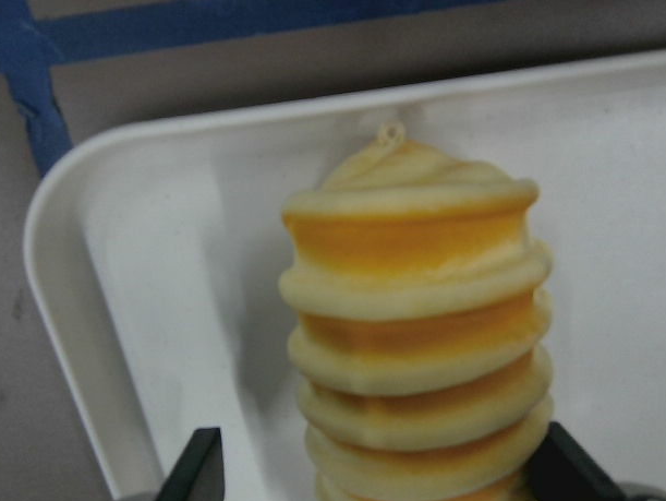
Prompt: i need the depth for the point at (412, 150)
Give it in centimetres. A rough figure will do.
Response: 12cm.

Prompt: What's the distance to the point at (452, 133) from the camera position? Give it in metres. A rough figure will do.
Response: 0.13m.

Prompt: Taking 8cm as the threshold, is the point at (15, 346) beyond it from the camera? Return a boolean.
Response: True

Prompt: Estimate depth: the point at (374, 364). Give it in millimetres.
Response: 101mm.

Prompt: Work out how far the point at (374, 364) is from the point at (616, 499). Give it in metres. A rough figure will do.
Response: 0.06m.

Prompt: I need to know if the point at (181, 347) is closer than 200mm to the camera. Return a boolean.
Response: True

